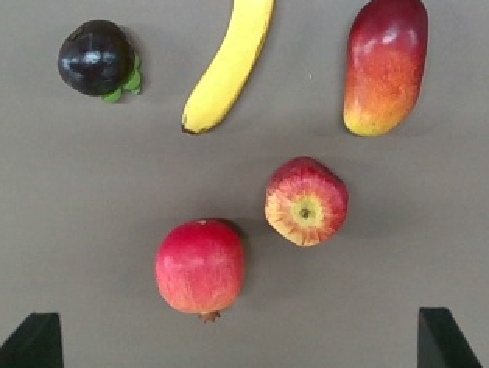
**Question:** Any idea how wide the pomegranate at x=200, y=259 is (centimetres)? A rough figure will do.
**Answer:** 7 cm

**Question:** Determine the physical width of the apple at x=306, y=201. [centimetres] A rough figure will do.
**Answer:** 7 cm

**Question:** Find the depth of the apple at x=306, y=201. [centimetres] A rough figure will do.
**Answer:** 48 cm

